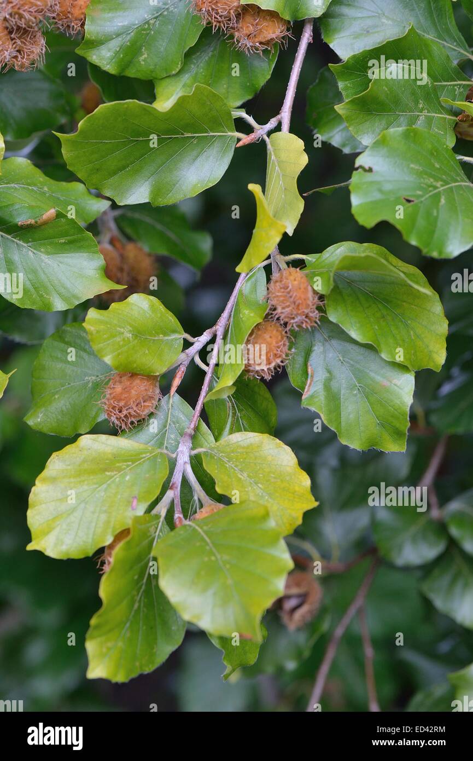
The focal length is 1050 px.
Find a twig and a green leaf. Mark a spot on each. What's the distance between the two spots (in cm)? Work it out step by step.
Twig: pixel (198, 409), depth ≈ 43.1 cm
Green leaf: pixel (153, 148), depth ≈ 44.3 cm
Gap in the image plane ≈ 11.1 cm
Depth gap = 44.3 - 43.1 = 1.2 cm
Straight-line distance = sqrt(gap in the image plane^2 + depth gap^2) = sqrt(11.1^2 + 1.2^2) = 11.2 cm
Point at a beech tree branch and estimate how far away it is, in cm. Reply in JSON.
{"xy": [229, 307], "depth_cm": 43.9}
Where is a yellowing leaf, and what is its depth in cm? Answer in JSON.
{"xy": [132, 611], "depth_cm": 38.9}
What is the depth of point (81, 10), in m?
0.46
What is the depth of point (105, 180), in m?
0.45
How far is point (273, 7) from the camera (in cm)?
44.3
